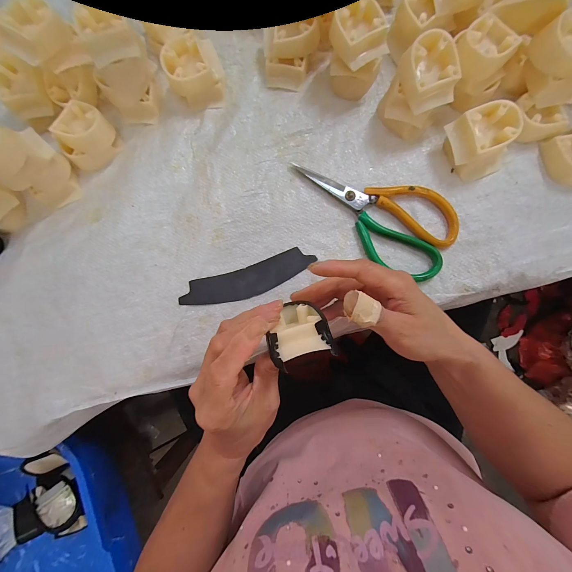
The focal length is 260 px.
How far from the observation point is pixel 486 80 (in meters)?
0.266

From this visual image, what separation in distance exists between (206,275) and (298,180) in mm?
154

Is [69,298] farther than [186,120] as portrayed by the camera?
No

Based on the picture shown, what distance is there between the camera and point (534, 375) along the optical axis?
0.888 m

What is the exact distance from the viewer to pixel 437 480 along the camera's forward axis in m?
0.201

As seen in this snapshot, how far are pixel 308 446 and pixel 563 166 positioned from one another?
0.401m

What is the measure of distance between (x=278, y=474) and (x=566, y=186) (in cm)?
42.5

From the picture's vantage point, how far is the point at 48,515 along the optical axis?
0.380 meters

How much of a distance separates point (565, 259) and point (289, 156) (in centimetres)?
32.3

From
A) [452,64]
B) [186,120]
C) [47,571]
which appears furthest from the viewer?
[47,571]

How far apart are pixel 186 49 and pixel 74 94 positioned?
140mm

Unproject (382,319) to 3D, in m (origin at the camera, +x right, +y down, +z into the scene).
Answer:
(0.070, 0.024, 0.186)

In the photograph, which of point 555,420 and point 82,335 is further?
point 82,335

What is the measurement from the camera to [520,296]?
0.962m

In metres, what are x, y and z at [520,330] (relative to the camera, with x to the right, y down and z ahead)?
(0.863, 0.162, 0.948)

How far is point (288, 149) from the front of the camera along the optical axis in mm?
304

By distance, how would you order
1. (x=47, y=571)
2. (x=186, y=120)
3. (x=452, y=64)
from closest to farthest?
1. (x=452, y=64)
2. (x=186, y=120)
3. (x=47, y=571)

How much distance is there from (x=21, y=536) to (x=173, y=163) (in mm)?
558

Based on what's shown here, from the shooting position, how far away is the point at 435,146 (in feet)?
0.973

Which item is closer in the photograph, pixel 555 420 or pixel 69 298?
pixel 555 420

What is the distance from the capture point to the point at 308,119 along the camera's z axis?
1.005ft

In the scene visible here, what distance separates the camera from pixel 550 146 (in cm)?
27.8

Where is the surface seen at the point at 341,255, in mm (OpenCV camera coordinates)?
(62, -34, 290)
